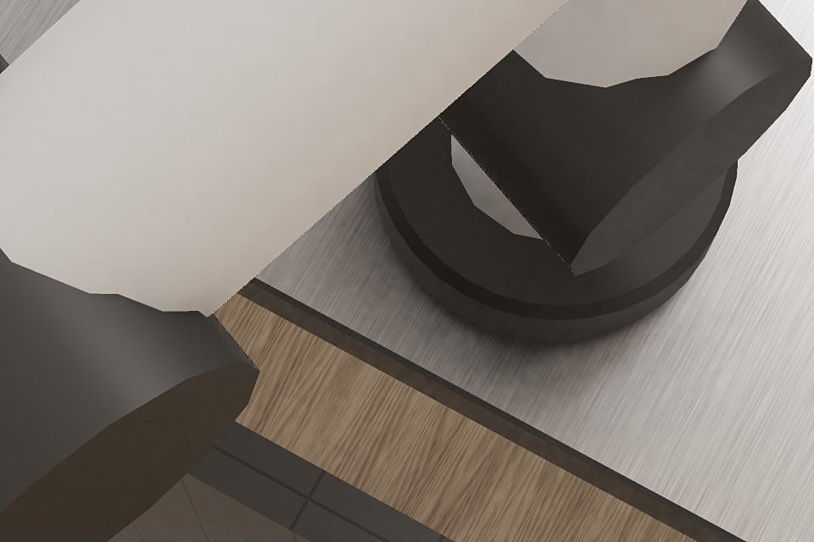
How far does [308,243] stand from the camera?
0.761 m

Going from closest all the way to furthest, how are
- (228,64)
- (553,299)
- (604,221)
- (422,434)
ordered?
(228,64) → (604,221) → (553,299) → (422,434)

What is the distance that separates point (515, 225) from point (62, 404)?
29.1 cm

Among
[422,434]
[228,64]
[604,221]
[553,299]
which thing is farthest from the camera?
[422,434]

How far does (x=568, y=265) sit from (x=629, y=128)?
56 mm

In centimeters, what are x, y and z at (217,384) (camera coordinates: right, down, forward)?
(-4.2, 2.5, 48.5)

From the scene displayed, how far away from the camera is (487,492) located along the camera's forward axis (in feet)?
4.681

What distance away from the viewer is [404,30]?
17.90 inches

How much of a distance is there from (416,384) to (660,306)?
0.295 ft

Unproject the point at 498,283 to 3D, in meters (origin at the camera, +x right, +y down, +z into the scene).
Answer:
(0.030, 0.004, 0.721)

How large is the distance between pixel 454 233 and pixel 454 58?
0.264 meters

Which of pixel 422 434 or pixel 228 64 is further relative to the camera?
pixel 422 434

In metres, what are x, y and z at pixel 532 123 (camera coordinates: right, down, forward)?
(0.035, -0.042, 0.617)

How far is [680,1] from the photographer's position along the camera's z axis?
566 mm

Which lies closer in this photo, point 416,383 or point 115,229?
point 115,229

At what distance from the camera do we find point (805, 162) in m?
0.772

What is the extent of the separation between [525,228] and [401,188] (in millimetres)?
45

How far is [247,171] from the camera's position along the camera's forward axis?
18.18 inches

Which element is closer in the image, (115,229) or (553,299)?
(115,229)

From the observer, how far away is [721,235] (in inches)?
30.08

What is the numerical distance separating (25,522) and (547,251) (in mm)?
294

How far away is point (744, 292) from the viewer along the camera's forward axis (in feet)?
2.488

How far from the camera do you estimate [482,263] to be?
0.723 m
